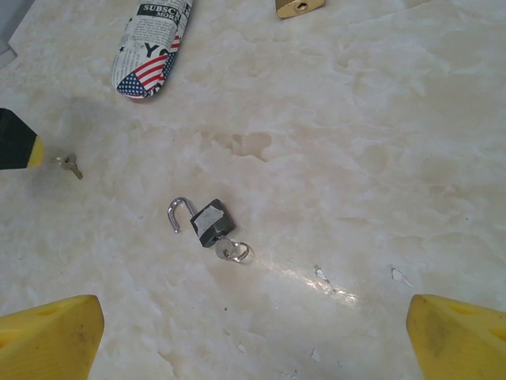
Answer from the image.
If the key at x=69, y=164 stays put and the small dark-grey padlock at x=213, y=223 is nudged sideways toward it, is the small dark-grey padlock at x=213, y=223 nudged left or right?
Left
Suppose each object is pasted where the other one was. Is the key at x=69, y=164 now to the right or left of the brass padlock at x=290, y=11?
Right
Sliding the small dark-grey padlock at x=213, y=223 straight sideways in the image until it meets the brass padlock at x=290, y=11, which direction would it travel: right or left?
Right
